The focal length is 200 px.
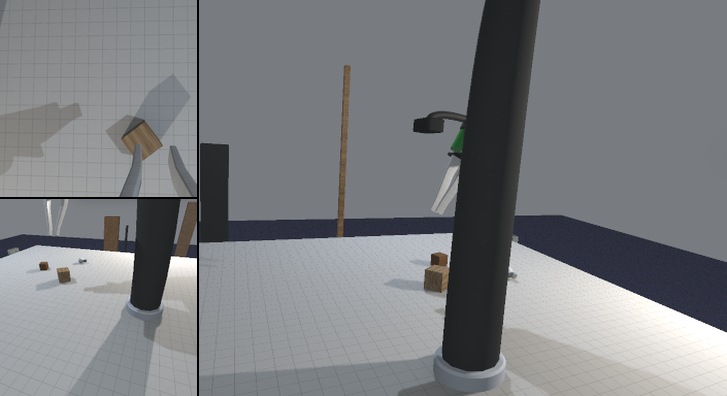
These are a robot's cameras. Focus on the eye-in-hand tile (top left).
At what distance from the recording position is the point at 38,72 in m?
0.319

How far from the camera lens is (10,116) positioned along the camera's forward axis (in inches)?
12.79

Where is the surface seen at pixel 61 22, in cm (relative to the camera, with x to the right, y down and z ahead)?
(-5.5, -11.7, 31.6)

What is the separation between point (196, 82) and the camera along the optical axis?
270 mm

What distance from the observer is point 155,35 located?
285 mm

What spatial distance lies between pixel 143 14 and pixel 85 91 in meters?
0.145

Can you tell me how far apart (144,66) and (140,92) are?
1.56 inches

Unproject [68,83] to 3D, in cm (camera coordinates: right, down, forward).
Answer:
(-4.5, -2.2, 30.9)

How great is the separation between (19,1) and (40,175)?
10.65 inches

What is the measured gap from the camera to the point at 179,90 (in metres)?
0.274

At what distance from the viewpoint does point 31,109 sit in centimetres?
31.9

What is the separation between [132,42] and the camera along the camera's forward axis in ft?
0.957

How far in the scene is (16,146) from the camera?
1.052ft

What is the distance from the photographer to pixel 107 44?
0.299m

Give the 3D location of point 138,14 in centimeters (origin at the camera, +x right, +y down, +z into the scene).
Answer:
(6.0, -12.5, 29.2)
